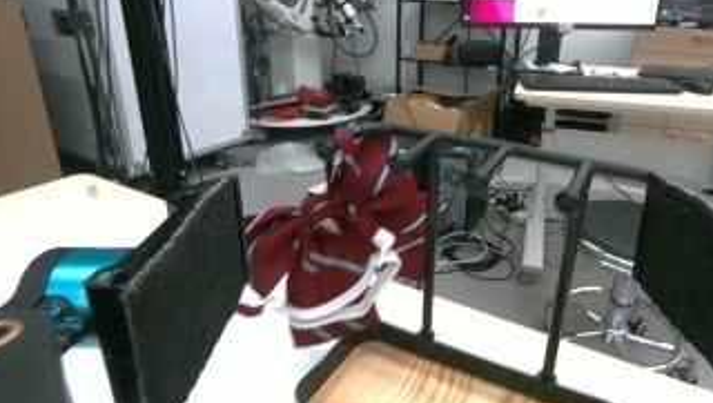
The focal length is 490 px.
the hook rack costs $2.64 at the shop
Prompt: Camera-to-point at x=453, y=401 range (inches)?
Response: 13 inches

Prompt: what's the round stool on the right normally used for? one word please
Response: sitting

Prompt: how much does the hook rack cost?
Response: the hook rack costs $2.64.

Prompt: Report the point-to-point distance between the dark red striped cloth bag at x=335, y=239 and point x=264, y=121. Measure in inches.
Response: 107 inches

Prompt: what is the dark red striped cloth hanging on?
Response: a black metal rack

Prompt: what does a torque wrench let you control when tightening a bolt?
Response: how tight it gets

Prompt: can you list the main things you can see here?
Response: there's a red striped cloth with a white strap, a black rack with a wooden base, a stool, a desk with keyboards, a monitor, a cardboard box and some cables.

